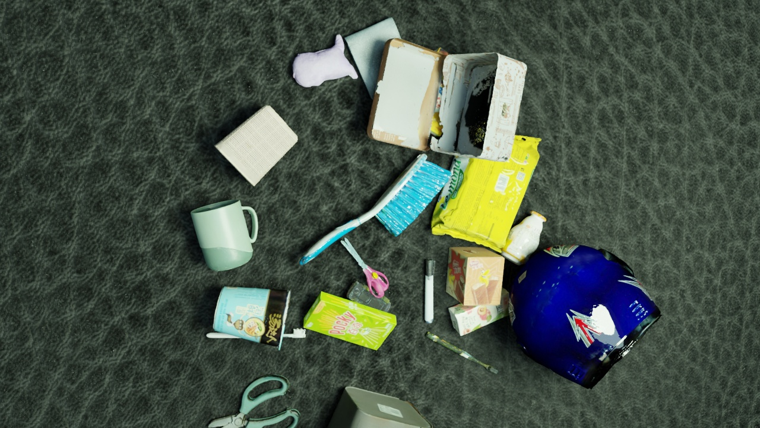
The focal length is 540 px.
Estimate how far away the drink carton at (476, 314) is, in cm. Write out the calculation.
Edge pixels: (451, 320), (508, 301)
Physical span across the view ~ 12.3 cm
Span in the image = sqrt((508 - 451)**2 + (320 - 301)**2) = 60 px
Distance from the camera = focal length * physical span / span in the image = 540 * 12.3 / 60 = 110.7 cm
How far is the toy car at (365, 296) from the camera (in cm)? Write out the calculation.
Edge pixels: (349, 288), (390, 307)
Physical span across the view ~ 8.8 cm
Span in the image = sqrt((390 - 349)**2 + (307 - 288)**2) = 45 px
Distance from the camera = focal length * physical span / span in the image = 540 * 8.8 / 45 = 105.6 cm
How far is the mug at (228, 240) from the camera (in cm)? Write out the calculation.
Edge pixels: (224, 200), (224, 270)
Physical span across the view ~ 12.1 cm
Span in the image = 270 - 200 = 70 px
Distance from the camera = focal length * physical span / span in the image = 540 * 12.1 / 70 = 93.3 cm
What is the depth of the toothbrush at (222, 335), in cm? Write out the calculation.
Edge pixels: (207, 333), (305, 333)
Physical span across the view ~ 18.2 cm
Span in the image = 305 - 207 = 98 px
Distance from the camera = focal length * physical span / span in the image = 540 * 18.2 / 98 = 100.3 cm
